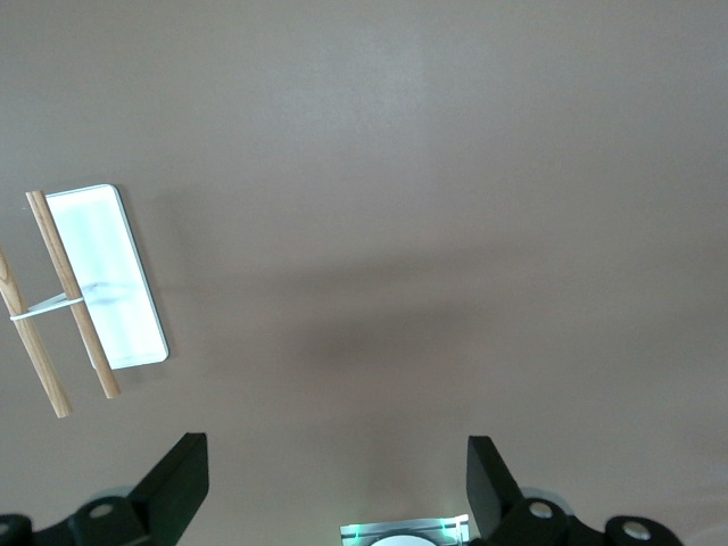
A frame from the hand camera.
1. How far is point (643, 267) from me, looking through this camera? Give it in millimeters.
From where the picture was taken, point (643, 267) is about 565mm away.
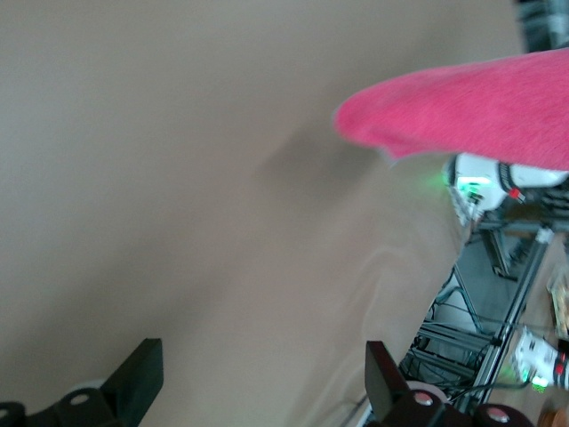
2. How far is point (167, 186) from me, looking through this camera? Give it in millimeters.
From where the picture was taken, point (167, 186) is about 450mm away.
